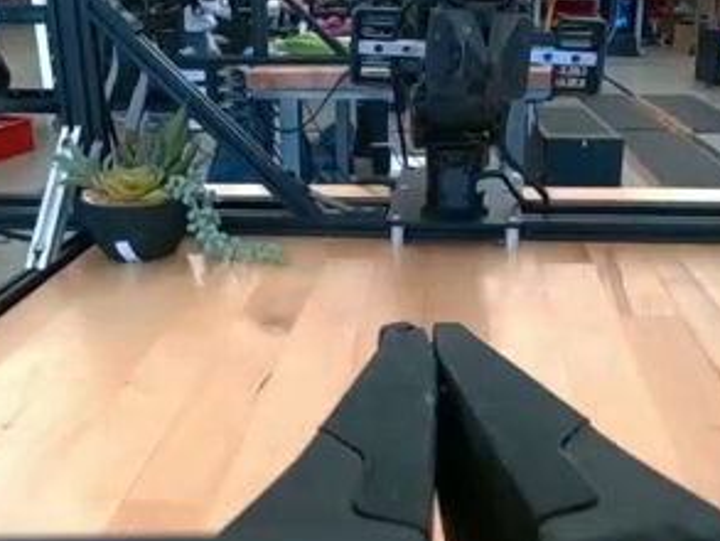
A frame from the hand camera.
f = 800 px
Quick one: pixel (379, 441) or pixel (153, 62), which is farther out from the camera?
Pixel (153, 62)

the depth at pixel (249, 75) in mm?
Approximately 1999 mm

Along the viewing direction, how far away is pixel (195, 463) in mm?
Approximately 428 mm

